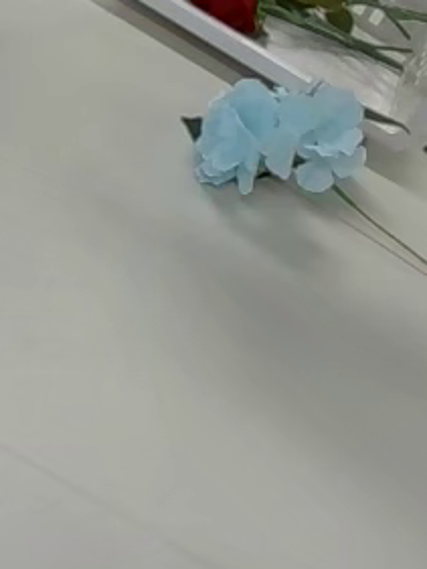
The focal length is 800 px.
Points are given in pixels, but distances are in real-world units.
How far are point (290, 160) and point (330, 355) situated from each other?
0.509ft

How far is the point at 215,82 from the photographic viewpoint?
0.77 meters

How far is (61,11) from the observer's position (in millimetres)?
735

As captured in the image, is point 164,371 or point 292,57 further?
point 292,57

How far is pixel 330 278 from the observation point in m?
0.67

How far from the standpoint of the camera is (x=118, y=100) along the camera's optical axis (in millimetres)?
692

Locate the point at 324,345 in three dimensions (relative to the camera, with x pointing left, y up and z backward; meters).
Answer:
(-0.086, -0.045, -0.619)

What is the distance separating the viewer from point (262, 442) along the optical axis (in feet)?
1.78

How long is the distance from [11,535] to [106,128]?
0.34 m

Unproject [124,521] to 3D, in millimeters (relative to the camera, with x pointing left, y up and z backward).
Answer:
(48, -128, -474)

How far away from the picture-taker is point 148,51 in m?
0.76

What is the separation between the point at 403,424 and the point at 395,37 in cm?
56.1

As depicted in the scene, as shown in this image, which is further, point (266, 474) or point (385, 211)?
point (385, 211)

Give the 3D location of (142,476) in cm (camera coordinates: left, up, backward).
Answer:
(4.0, -10.9, -49.5)

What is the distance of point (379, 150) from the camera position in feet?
2.70

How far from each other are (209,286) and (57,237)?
0.12 metres

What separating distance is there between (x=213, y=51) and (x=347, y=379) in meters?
0.38

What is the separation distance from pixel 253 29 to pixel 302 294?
32.2 centimetres

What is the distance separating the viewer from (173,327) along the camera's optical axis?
568 mm

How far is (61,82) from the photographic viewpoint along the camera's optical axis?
2.220ft
